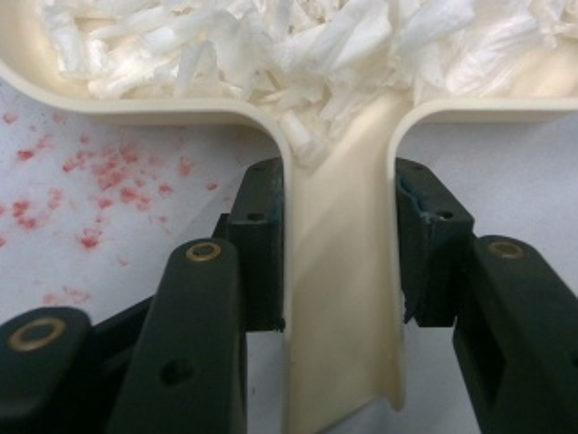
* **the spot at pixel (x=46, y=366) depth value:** 4.6 cm
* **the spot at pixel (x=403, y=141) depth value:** 10.1 cm
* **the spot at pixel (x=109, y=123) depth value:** 10.7 cm
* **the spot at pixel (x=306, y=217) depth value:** 9.8 cm
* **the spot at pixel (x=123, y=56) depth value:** 10.1 cm
